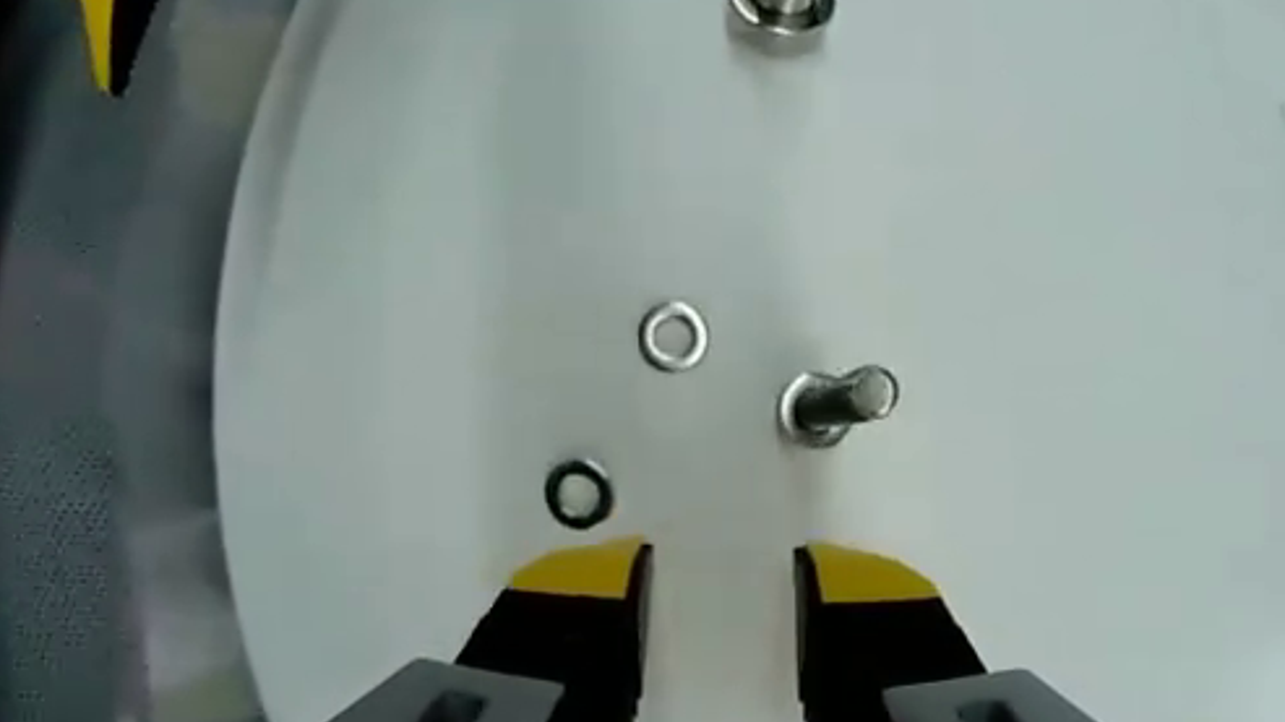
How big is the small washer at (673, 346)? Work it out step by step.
Actual size ~ 1.9 cm
Edge pixels: (673, 301), (673, 371)
Size in the image = 371 - 301 = 70 px
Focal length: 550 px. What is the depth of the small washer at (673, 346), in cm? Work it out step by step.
Depth = focal length * actual size / size in the image = 550 * 1.9 / 70 = 14.9 cm
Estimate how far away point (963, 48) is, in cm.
17.8
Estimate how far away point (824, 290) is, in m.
0.154
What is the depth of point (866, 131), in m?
0.167
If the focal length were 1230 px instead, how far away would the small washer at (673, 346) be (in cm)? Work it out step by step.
Depth = focal length * actual size / size in the image = 1230 * 1.9 / 70 = 33.4 cm
